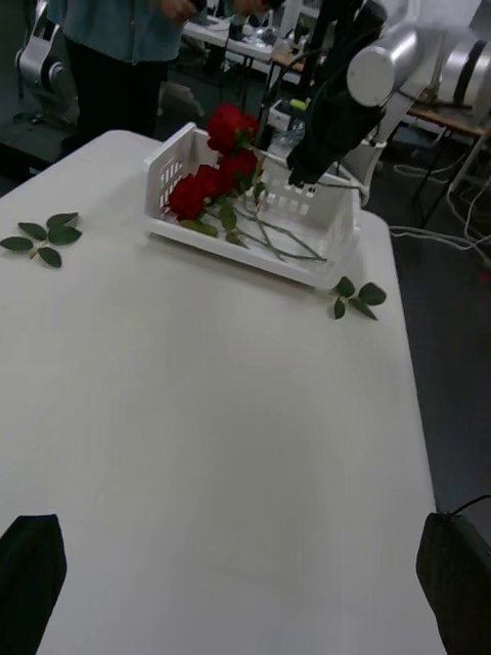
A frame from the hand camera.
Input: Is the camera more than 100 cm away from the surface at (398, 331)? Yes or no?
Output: No
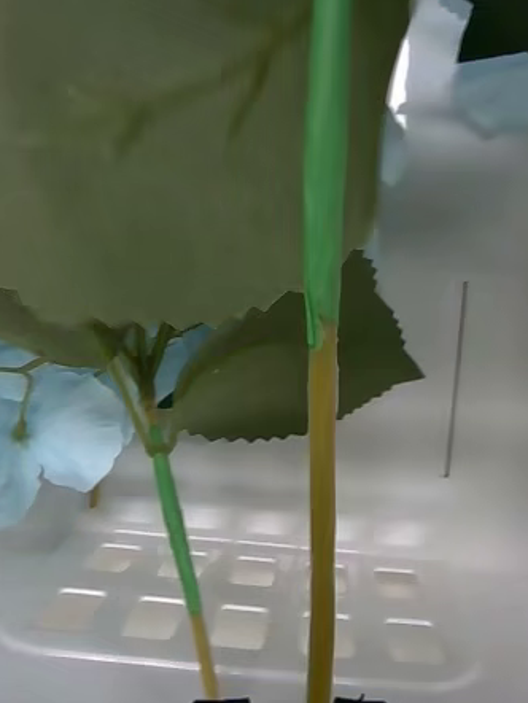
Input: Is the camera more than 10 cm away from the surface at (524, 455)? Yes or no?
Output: Yes
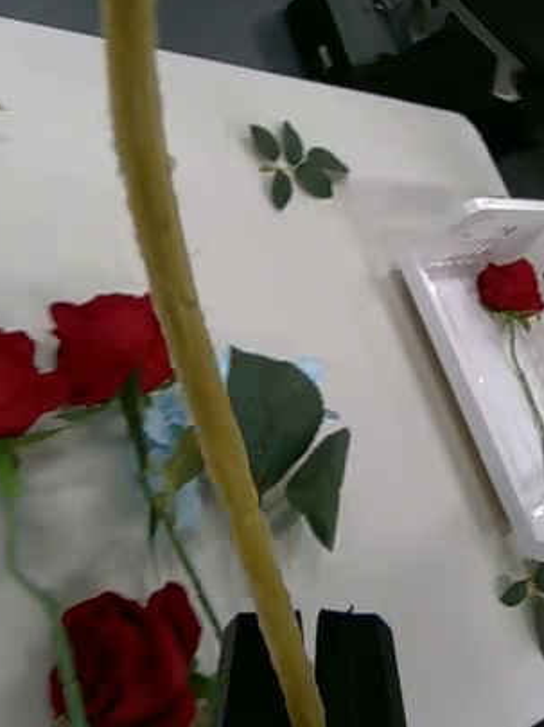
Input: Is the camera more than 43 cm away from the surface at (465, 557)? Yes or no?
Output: Yes
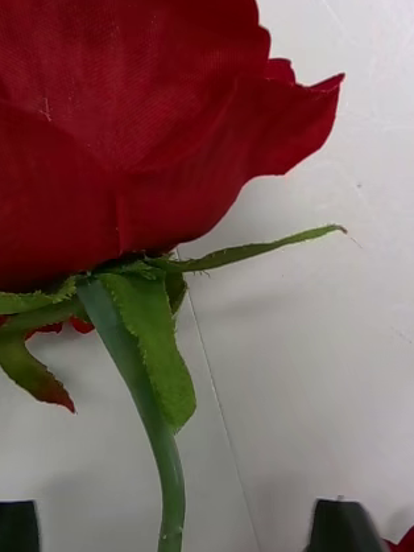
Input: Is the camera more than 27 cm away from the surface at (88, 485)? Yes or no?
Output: No
